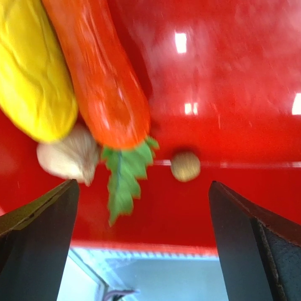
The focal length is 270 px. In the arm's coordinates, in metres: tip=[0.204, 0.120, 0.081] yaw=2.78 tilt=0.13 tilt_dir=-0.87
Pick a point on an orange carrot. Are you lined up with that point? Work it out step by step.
Orange carrot: pixel (100, 75)
Where the gripper would land: (156, 109)
Offset right in the image ~ -0.028 m
Offset up in the image ~ 0.045 m
Image right, in the arm's axes = (cos(yaw), sin(yaw)) = (cos(2.78), sin(2.78)) = (-0.935, 0.354)
Image up, in the arm's axes = (-sin(yaw), cos(yaw)) = (-0.354, -0.935)
Move = offset right * image right + offset up * image up = -0.028 * (-0.935, 0.354) + 0.045 * (-0.354, -0.935) = (0.010, -0.052) m
Target = tip + move = (0.204, 0.120) + (0.010, -0.052) = (0.214, 0.068) m
Length of the move = sqrt(0.010**2 + (-0.052)**2) = 0.053 m
Lined up (within 0.02 m)? 0.053 >= 0.02, so no
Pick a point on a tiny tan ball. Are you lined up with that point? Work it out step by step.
Tiny tan ball: pixel (184, 166)
Where the gripper would land: (156, 109)
Offset right in the image ~ 0.026 m
Offset up in the image ~ -0.044 m
Image right, in the arm's axes = (cos(yaw), sin(yaw)) = (cos(2.78), sin(2.78)) = (-0.935, 0.354)
Image up, in the arm's axes = (-sin(yaw), cos(yaw)) = (-0.354, -0.935)
Move = offset right * image right + offset up * image up = 0.026 * (-0.935, 0.354) + (-0.044) * (-0.354, -0.935) = (-0.009, 0.050) m
Target = tip + move = (0.204, 0.120) + (-0.009, 0.050) = (0.195, 0.170) m
Length of the move = sqrt((-0.009)**2 + 0.050**2) = 0.051 m
Lined up (within 0.02 m)? 0.051 >= 0.02, so no
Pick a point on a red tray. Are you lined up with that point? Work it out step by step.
Red tray: pixel (282, 94)
Where the gripper would land: (156, 109)
Offset right in the image ~ 0.082 m
Offset up in the image ~ 0.020 m
Image right, in the arm's axes = (cos(yaw), sin(yaw)) = (cos(2.78), sin(2.78)) = (-0.935, 0.354)
Image up, in the arm's axes = (-sin(yaw), cos(yaw)) = (-0.354, -0.935)
Move = offset right * image right + offset up * image up = 0.082 * (-0.935, 0.354) + 0.020 * (-0.354, -0.935) = (-0.084, 0.010) m
Target = tip + move = (0.204, 0.120) + (-0.084, 0.010) = (0.120, 0.130) m
Length of the move = sqrt((-0.084)**2 + 0.010**2) = 0.085 m
Lined up (within 0.02 m)? 0.085 >= 0.02, so no
